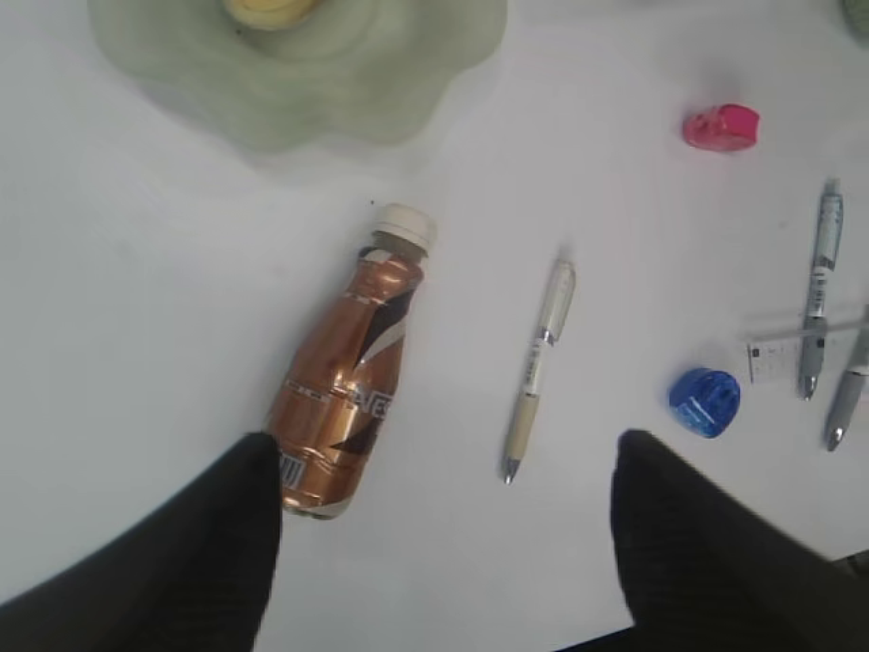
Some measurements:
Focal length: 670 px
Operator check: the bottle @ (333, 401) left or right of TCP? left
Would the hand remain short of the bottle @ (333, 401) following a 10 inches forward move along its axis? No.
